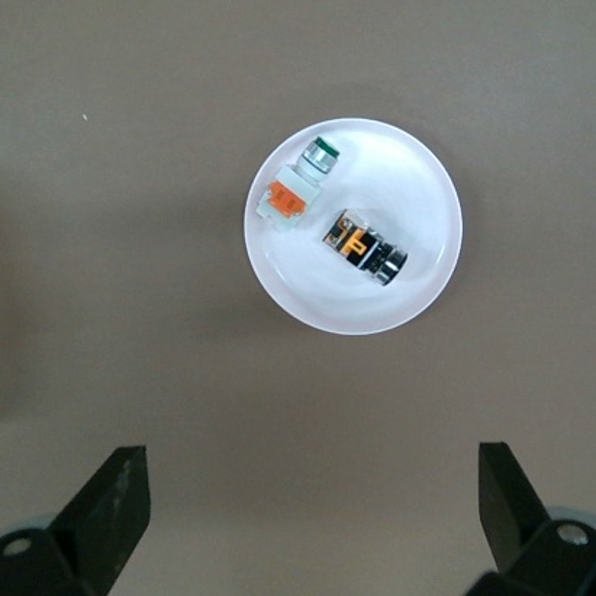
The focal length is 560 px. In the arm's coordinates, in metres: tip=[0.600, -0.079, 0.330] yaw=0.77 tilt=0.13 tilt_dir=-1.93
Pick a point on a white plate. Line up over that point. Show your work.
White plate: pixel (427, 293)
Spot straight below the gripper: (377, 259)
Offset right in the image ≈ 0.041 m
Offset up in the image ≈ -0.033 m
Image right, in the arm's axes = (cos(yaw), sin(yaw)) = (cos(0.77), sin(0.77)) = (0.718, 0.696)
Image up, in the arm's axes = (-sin(yaw), cos(yaw)) = (-0.696, 0.718)
Move = offset right × image right + offset up × image up = 0.041 × (0.718, 0.696) + (-0.033) × (-0.696, 0.718) = (0.052, 0.005) m
Target = tip + move = (0.600, -0.079) + (0.052, 0.005) = (0.652, -0.074) m
Distance to move = √(0.052² + 0.005²) = 0.052 m
Lined up before the move (within 0.02 m)? 0.052 ≥ 0.02, so no
